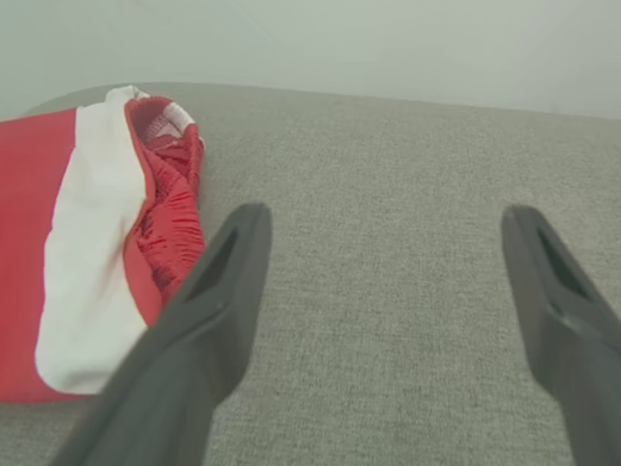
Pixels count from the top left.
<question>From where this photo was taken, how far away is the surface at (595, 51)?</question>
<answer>That's 54.9 centimeters.</answer>
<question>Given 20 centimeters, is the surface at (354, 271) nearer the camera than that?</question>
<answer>no</answer>
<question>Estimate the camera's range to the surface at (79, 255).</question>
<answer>I'd say 22.6 centimeters.</answer>
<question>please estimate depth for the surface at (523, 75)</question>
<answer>I'd say 57.7 centimeters.</answer>
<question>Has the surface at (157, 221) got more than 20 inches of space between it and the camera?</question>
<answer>no</answer>
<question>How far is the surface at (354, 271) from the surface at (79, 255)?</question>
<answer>The distance is about 11.4 centimeters.</answer>
